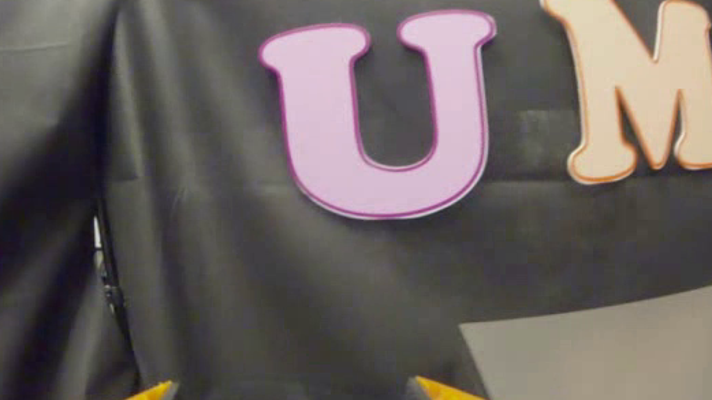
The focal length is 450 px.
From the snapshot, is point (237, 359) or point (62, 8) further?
point (237, 359)

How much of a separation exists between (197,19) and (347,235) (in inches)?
16.27

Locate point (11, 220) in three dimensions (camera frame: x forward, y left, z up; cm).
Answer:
(39.2, 38.0, -2.6)

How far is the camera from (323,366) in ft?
1.981

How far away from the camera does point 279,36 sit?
56.5cm

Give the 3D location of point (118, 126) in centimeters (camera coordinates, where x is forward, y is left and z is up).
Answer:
(54.2, 32.1, 11.8)

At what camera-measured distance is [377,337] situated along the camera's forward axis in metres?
0.595

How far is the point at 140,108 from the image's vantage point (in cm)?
54.9

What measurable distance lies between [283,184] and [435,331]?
0.309 metres

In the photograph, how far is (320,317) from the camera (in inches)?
23.54

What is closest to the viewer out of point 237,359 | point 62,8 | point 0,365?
point 0,365

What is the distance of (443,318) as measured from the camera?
0.586m

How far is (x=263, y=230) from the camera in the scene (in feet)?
1.948

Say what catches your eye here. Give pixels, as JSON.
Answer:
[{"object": "gray tabletop", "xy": [683, 365]}]

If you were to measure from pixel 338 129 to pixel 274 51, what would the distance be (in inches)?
5.97

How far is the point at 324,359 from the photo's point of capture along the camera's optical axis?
0.603 m

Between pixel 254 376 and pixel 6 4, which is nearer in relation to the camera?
pixel 6 4

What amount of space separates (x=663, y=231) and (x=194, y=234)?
2.183 ft
